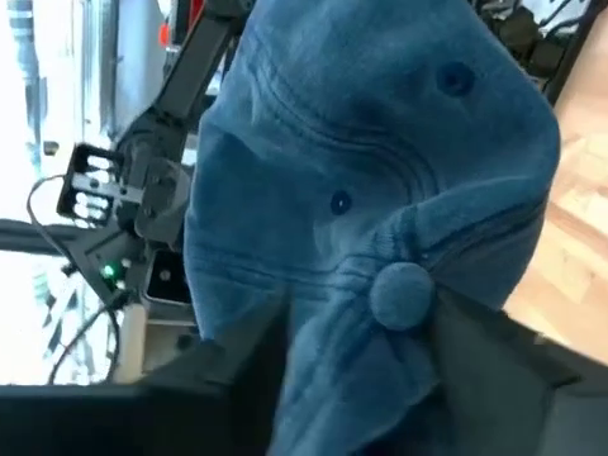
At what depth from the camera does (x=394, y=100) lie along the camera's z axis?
0.116 meters

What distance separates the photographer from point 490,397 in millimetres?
73

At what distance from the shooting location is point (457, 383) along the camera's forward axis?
85 mm

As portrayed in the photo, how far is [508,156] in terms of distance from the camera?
4.34 inches

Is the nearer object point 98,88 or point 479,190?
point 479,190

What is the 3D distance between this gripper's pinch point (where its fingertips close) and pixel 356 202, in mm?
33

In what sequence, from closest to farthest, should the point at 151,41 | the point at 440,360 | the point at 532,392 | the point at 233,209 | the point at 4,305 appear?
the point at 532,392 < the point at 440,360 < the point at 233,209 < the point at 4,305 < the point at 151,41

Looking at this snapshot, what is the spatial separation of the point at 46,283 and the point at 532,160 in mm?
4278

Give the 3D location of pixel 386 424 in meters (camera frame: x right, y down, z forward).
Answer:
(0.023, 0.055, 0.112)

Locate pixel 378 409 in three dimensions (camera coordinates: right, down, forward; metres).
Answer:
(0.020, 0.050, 0.111)

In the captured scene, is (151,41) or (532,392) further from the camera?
(151,41)

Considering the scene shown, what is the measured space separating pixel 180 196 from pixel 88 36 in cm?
433.2

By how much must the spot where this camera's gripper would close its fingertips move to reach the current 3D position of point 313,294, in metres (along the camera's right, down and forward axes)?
(-0.011, 0.001, 0.015)

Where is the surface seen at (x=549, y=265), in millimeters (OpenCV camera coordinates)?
(335, 51, 544)

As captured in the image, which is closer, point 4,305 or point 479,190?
point 479,190

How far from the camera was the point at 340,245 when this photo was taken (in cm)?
12.3

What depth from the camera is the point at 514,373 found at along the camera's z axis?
0.065 meters

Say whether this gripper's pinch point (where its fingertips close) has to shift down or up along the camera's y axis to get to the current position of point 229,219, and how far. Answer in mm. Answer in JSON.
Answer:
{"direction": "up", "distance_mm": 22}

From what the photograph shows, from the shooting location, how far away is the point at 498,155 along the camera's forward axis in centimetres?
11.2

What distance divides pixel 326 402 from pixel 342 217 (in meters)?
0.054

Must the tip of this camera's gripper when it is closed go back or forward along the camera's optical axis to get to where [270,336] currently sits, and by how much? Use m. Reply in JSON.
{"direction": "back", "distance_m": 0.030}

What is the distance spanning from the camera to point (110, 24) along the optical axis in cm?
384.4

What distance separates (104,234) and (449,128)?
339mm

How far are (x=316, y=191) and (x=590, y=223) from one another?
50.5 centimetres

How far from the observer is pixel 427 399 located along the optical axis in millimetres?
108

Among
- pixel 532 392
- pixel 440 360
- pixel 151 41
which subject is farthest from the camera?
pixel 151 41

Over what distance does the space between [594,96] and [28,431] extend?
2.104ft
